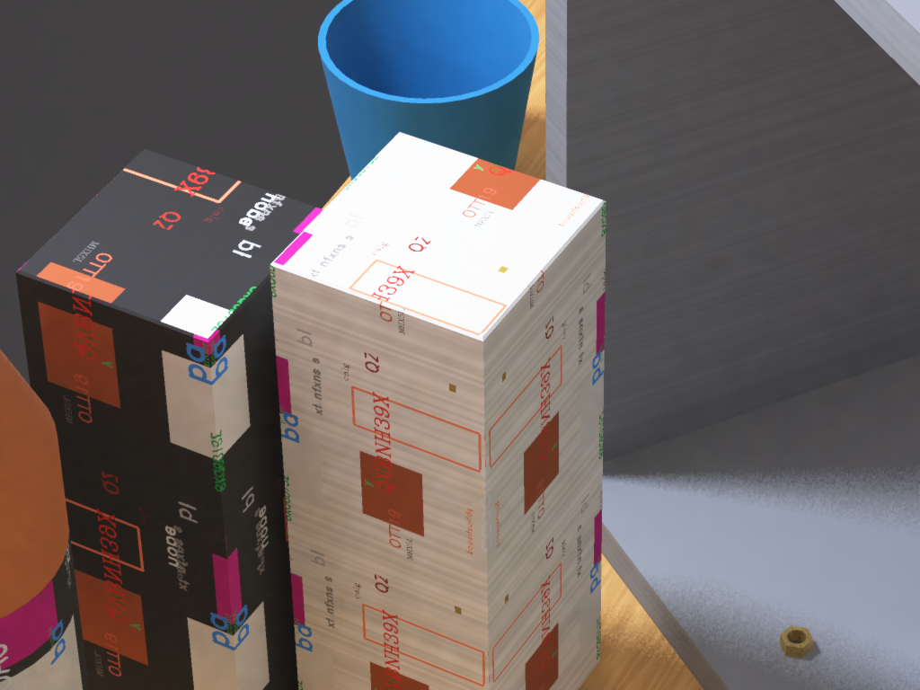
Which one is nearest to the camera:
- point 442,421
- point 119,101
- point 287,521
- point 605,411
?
point 442,421

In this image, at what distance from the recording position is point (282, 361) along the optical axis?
1.037 m

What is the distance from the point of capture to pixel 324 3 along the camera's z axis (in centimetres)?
294.7

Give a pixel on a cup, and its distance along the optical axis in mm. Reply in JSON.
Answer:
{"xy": [429, 67], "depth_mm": 1355}

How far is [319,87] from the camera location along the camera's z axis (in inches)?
112.31

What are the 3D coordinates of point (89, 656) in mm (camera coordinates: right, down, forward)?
(-123, 103, 1141)

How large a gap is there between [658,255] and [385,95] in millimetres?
158

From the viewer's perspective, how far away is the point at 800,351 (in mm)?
1229

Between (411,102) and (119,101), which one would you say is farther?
(119,101)

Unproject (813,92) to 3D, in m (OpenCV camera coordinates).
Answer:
(0.119, -0.085, 1.154)

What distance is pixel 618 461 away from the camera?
1217 millimetres

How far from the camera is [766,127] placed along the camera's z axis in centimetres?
115.4

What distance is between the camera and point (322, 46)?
1303mm

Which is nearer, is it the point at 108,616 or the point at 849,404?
the point at 108,616

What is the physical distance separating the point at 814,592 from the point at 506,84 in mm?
240

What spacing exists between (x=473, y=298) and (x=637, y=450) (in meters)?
0.235

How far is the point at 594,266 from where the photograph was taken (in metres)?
1.043
